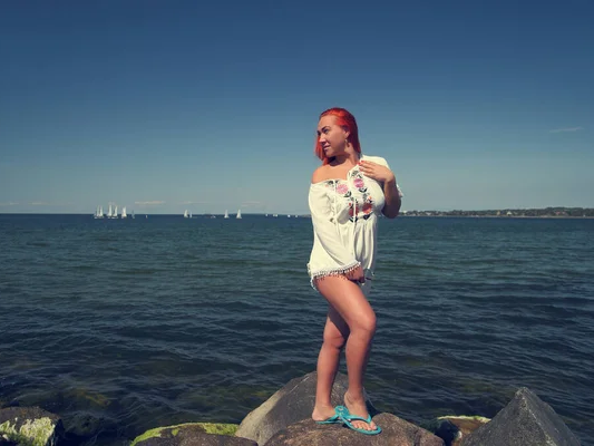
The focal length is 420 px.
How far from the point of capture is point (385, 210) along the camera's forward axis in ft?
13.8

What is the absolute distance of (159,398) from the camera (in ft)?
27.6

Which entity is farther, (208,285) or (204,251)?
(204,251)

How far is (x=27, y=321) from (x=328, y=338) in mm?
13584

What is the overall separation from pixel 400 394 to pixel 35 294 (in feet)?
55.1

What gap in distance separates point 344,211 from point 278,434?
243 cm

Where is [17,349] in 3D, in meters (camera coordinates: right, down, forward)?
(-7.34, 3.32, 11.13)

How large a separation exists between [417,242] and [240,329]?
4933cm

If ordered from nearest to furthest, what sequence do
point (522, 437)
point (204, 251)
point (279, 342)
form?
point (522, 437), point (279, 342), point (204, 251)

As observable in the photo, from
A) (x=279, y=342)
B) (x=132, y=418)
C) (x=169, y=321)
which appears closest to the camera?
(x=132, y=418)

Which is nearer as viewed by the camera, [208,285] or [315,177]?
[315,177]

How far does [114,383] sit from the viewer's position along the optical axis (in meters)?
9.13

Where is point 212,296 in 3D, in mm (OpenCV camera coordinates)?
(-3756, 3240, 18760)

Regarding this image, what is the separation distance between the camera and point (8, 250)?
40.3 metres

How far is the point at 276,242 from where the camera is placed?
5946cm

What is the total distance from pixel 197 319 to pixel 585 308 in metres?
15.0

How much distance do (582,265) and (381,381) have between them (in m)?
28.5

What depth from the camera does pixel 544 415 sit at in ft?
16.1

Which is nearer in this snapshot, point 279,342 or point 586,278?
point 279,342

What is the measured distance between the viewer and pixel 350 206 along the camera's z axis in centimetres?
387

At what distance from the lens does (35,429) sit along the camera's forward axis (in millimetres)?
6213

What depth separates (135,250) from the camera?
4352 cm

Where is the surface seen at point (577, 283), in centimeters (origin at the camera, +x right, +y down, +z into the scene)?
(1506, 326, 2254)
